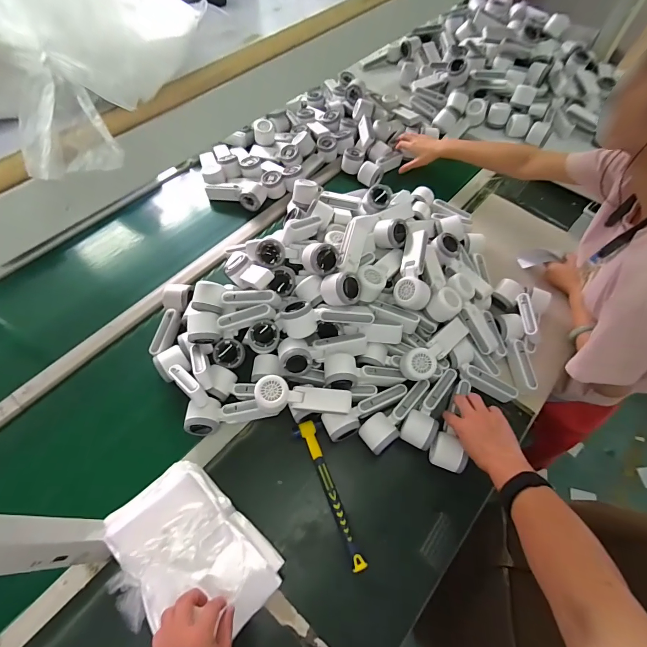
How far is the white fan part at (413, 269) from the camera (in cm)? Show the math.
Edge pixels: (409, 231), (413, 310)
True span across the view ≈ 15.6 cm
Apparent span = √((413 − 409)² + (310 − 231)²) = 79 px
Focal length ≈ 360 px
Depth = focal length × true span ÷ apparent span = 360 × 15.6 ÷ 79 = 71.1 cm
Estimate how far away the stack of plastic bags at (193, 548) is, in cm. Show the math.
Edge pixels: (120, 507), (236, 635)
True span across the view ≈ 25.6 cm
Apparent span = √((236 − 120)² + (635 − 507)²) = 173 px
Depth = focal length × true span ÷ apparent span = 360 × 25.6 ÷ 173 = 53.3 cm
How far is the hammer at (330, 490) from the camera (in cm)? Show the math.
Edge pixels: (301, 422), (365, 570)
True span across the view ≈ 27.8 cm
Apparent span = √((365 − 301)² + (570 − 422)²) = 161 px
Depth = focal length × true span ÷ apparent span = 360 × 27.8 ÷ 161 = 62.2 cm
